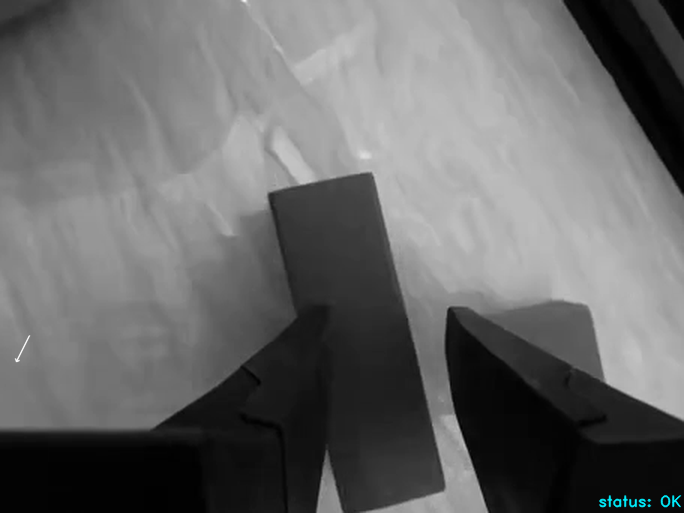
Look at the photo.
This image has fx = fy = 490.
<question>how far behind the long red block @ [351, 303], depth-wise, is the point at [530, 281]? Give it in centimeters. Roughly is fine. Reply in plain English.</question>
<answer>The gap is 2 centimetres.</answer>
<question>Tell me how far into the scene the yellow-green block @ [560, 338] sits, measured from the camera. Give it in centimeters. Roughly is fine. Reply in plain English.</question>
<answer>That's 11 centimetres.</answer>
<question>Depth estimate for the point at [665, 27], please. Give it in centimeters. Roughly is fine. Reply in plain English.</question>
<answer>Its depth is about 12 centimetres.</answer>
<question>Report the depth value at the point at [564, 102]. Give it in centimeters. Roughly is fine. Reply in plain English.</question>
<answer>The point at [564, 102] sits about 13 centimetres away.</answer>
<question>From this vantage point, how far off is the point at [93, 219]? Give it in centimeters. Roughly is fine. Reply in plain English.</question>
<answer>It's about 11 centimetres away.</answer>
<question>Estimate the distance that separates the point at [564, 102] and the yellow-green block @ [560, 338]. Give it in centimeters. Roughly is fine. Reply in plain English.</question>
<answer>Around 6 centimetres.</answer>
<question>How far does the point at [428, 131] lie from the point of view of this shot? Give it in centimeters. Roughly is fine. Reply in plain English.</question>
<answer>Its depth is about 12 centimetres.</answer>
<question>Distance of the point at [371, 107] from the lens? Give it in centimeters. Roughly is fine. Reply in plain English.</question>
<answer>It's roughly 12 centimetres from the lens.</answer>
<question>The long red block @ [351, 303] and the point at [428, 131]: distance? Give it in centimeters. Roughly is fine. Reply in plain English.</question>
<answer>~5 centimetres</answer>
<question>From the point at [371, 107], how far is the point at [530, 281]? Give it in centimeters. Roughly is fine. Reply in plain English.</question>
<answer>Somewhere around 6 centimetres.</answer>
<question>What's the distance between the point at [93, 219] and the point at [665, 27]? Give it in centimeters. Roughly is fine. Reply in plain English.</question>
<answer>Roughly 15 centimetres in a straight line.</answer>
